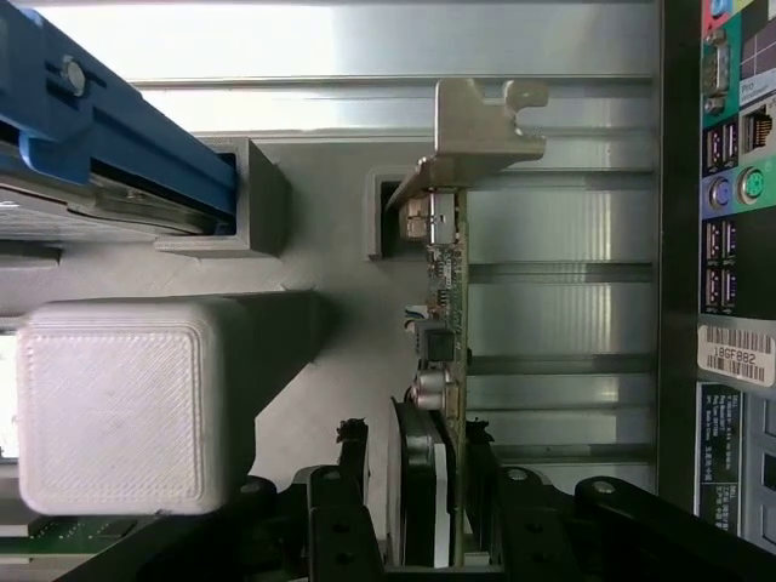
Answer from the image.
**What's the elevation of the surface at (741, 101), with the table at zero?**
~0.039 meters

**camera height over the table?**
~0.201 meters

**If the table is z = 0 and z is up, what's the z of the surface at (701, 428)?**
~0.017 meters

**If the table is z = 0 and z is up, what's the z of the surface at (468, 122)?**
~0.122 meters

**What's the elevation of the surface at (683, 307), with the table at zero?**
~0.017 meters

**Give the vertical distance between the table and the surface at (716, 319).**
~0.028 meters

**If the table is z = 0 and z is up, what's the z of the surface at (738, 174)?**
~0.038 meters

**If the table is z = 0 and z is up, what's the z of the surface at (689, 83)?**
~0.019 meters

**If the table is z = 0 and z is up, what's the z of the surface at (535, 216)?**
~0.000 meters

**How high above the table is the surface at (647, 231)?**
~0.000 meters

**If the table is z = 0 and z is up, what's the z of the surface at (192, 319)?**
~0.140 meters

